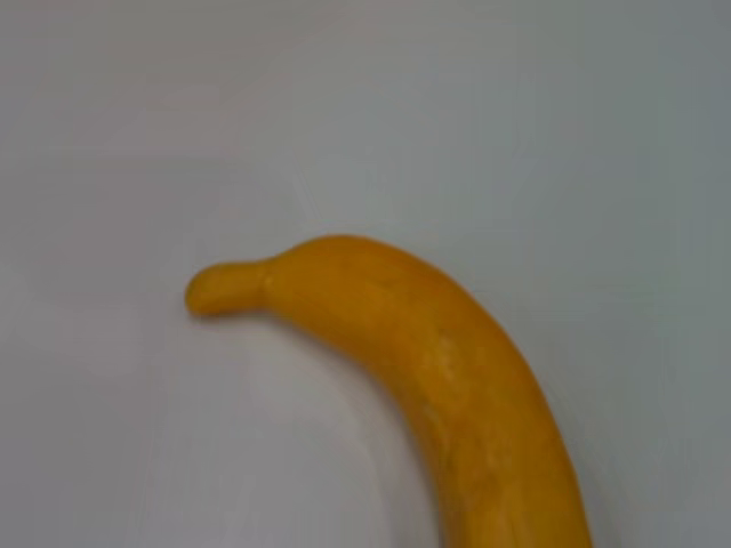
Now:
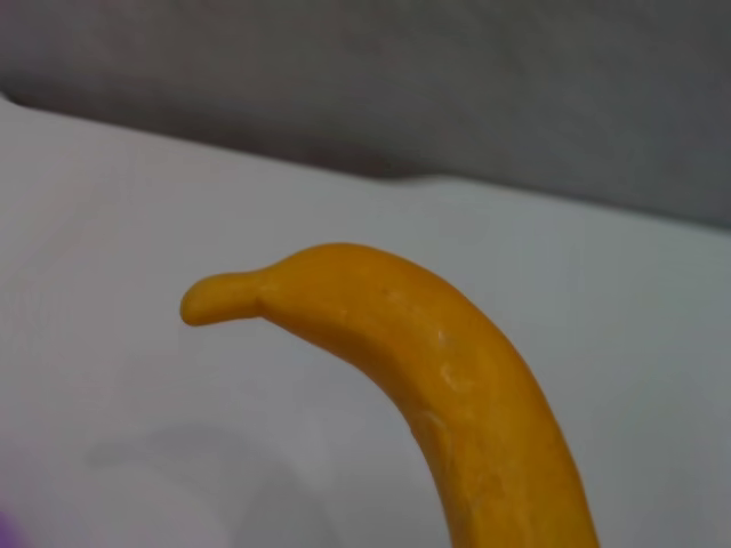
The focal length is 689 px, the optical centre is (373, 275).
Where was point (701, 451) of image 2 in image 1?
[542, 152]
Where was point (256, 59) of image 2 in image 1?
out of view
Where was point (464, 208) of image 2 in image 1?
out of view
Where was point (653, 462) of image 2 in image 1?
[487, 168]
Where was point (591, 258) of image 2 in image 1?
out of view
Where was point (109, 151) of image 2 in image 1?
out of view
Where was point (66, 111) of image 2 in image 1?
out of view
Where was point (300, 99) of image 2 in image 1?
out of view
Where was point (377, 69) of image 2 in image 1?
out of view
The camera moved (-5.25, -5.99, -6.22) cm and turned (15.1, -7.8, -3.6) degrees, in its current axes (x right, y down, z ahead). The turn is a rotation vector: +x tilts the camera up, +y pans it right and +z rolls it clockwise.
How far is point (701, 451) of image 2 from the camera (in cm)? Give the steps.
Match in image 1: (542, 152)
Lens distortion: small
Without the rotation = (542, 152) rotated by (-15.1, 7.8, 3.6) degrees = (646, 348)
Disparity in y = 348 - 451 = -103 px
Pixels from centre = 348 - 275 = 73 px
Depth = (focal length * move down - pixels from centre * move ahead) / disparity = (689 * (-5.99) - 73 * (-6.22)) / (-103) = (-4127.11 - (-454.06)) / (-103) = -3673.05 / (-103) = 35.7 cm
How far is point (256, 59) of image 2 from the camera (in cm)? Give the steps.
Match in image 1: out of view, so can't triangulate
Depth by eye ~ 50.4 cm
